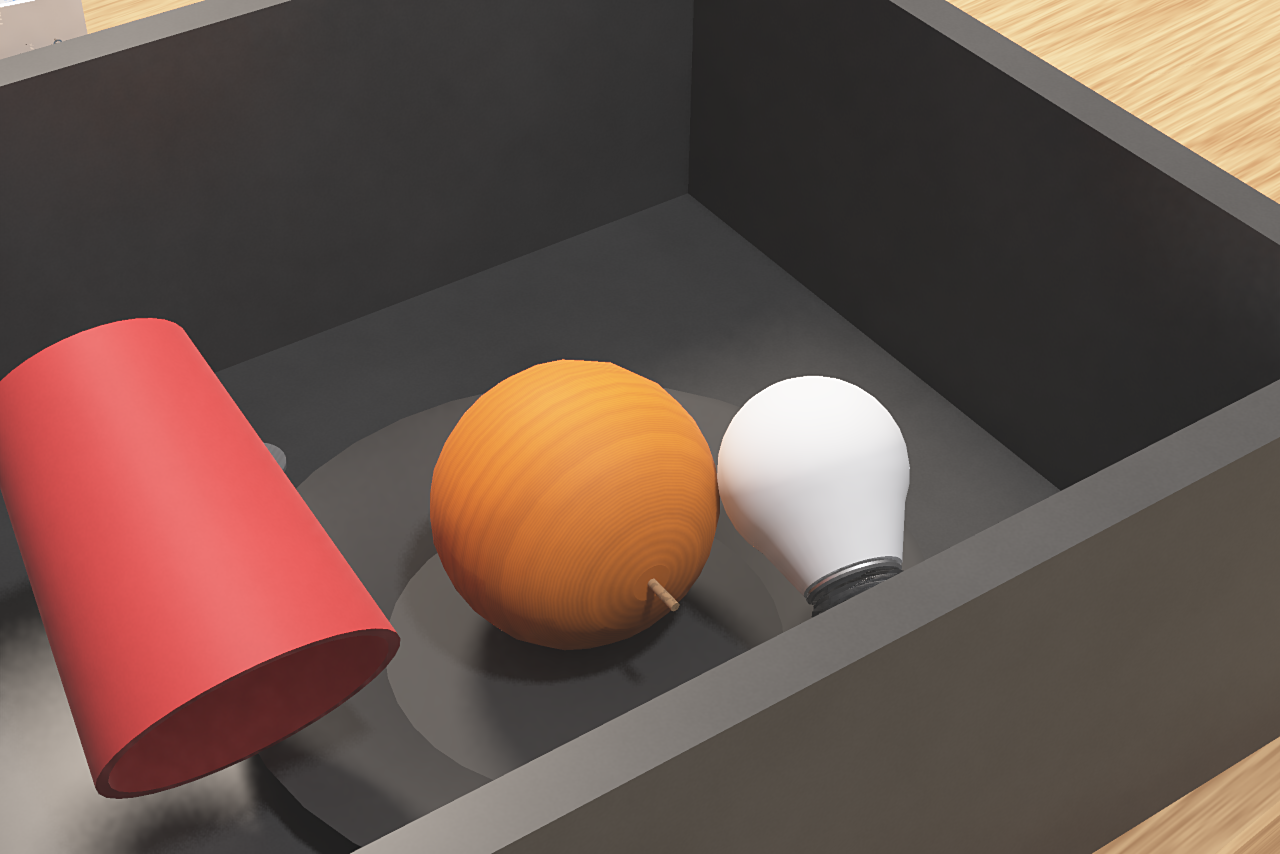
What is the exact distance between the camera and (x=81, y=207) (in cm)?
56.4

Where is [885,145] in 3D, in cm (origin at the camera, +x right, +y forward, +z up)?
(7.3, 59.7, 8.4)

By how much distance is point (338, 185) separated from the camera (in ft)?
2.010

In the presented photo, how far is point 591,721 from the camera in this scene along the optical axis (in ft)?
1.679

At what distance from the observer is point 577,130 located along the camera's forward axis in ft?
2.157

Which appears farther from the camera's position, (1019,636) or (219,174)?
(219,174)

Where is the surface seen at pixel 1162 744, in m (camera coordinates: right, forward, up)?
(0.125, 0.479, -0.076)

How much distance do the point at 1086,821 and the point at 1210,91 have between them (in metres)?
0.381

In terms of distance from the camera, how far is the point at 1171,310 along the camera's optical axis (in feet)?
1.704

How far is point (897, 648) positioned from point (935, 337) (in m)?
0.244

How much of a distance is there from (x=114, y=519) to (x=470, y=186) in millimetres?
237

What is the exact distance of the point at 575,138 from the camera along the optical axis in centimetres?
65.9

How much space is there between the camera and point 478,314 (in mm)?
649

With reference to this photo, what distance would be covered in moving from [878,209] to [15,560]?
0.895 feet

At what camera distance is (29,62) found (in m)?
0.539

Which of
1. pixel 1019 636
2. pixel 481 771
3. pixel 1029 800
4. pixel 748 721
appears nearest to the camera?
pixel 748 721

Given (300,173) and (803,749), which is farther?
(300,173)

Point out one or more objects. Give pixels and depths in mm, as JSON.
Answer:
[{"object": "bulb", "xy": [818, 486], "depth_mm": 488}]
